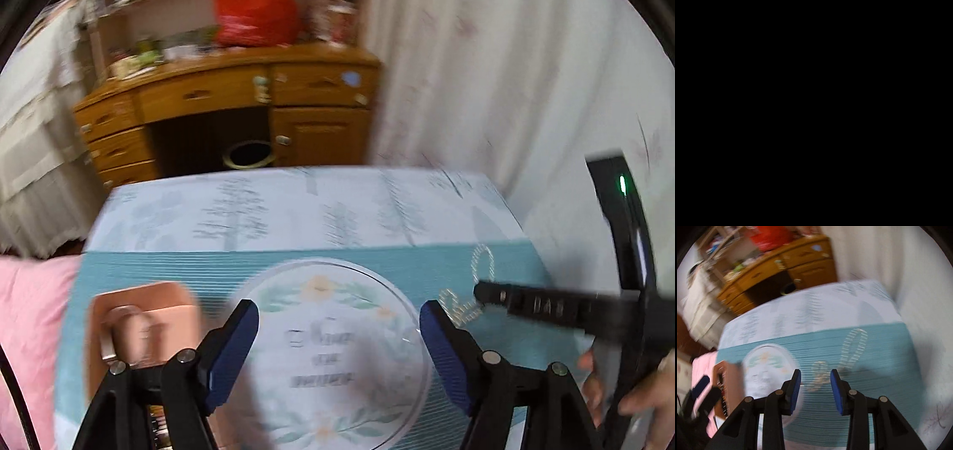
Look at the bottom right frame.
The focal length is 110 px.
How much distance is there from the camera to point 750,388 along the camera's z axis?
0.205 meters

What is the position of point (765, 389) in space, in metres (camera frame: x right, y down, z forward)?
(-0.109, 0.096, 0.194)

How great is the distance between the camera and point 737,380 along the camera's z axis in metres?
0.219

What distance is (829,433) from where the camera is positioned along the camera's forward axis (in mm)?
131

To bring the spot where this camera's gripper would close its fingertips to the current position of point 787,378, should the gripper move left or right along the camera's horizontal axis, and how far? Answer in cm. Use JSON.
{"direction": "left", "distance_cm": 5.5}

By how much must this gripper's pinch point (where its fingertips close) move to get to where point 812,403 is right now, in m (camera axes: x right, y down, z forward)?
(-0.006, 0.064, 0.032)

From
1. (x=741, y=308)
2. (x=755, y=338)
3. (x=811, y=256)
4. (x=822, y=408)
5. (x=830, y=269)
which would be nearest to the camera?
(x=822, y=408)

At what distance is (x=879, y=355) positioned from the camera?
0.161m

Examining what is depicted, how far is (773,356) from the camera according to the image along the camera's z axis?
219 mm

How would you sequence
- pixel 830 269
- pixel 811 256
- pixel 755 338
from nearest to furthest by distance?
pixel 755 338, pixel 811 256, pixel 830 269

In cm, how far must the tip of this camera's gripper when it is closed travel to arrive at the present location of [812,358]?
6.6

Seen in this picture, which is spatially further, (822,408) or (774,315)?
(774,315)

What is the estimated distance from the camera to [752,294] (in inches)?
33.45

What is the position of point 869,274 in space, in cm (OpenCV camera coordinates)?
(21.2, -27.8, 31.3)

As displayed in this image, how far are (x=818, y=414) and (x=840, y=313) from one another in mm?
202

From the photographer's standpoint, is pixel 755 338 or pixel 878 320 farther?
pixel 755 338

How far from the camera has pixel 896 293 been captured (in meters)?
0.204

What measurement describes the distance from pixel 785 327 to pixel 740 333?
19.3 cm

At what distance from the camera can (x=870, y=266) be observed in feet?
0.881

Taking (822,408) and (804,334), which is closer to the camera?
(822,408)

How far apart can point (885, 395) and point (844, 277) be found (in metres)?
0.516

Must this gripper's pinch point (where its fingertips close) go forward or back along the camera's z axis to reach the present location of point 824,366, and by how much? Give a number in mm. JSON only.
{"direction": "forward", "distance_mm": 52}

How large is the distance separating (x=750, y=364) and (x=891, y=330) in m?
0.334

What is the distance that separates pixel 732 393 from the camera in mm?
183

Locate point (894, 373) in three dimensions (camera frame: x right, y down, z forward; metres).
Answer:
(0.136, 0.050, 0.141)

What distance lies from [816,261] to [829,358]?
0.733 m

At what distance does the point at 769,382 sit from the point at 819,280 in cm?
82.0
